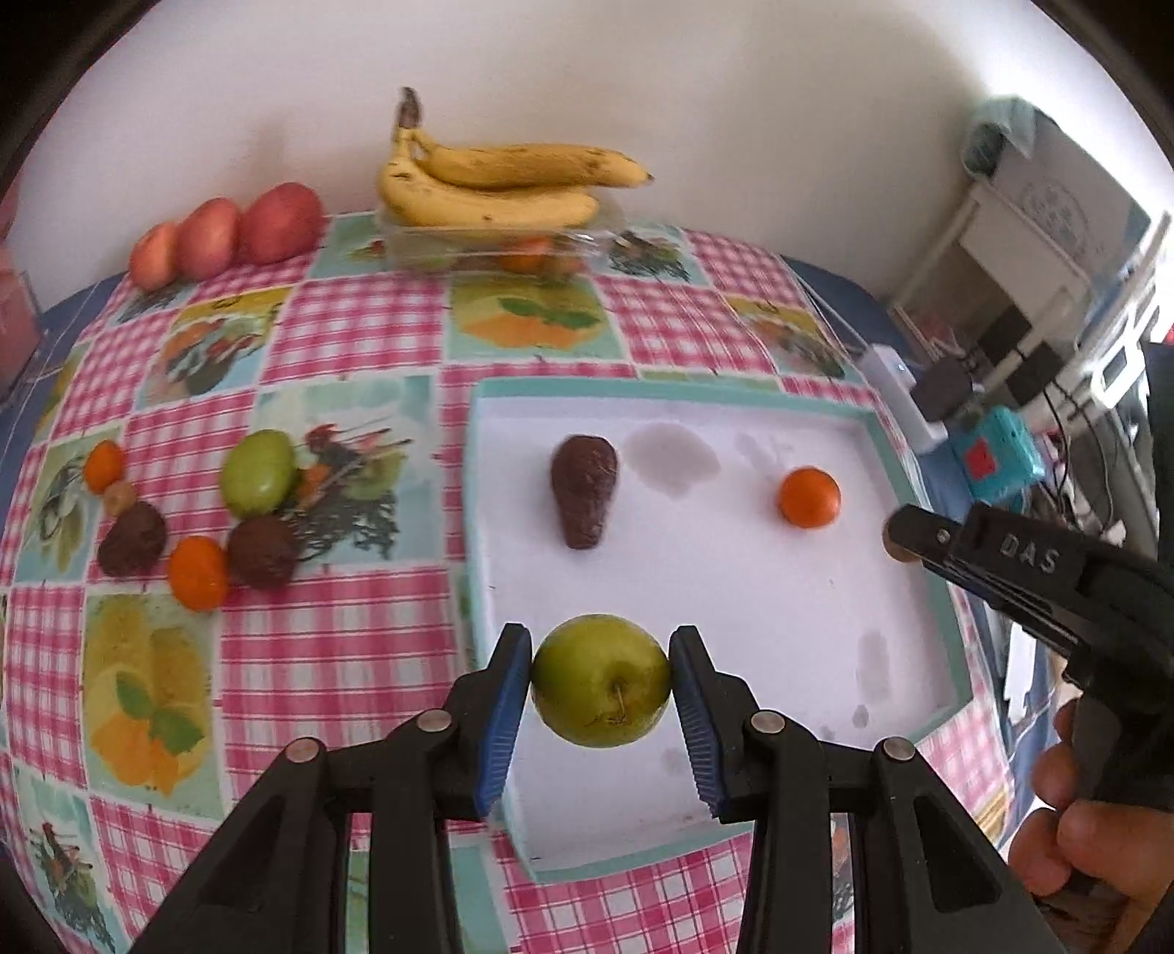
[request] Looking at the picture, what's the actual width of the wrinkled dark avocado at x=585, y=465? [millimetres] Number only.
[reply] 29
[request] Which is the more faraway one, the green apple at x=601, y=677 or the white tray?
[reply] white tray
[request] How long would the wrinkled dark avocado at x=585, y=465 be if I held it up to a ruler? [millimetres] Number only.
[reply] 55
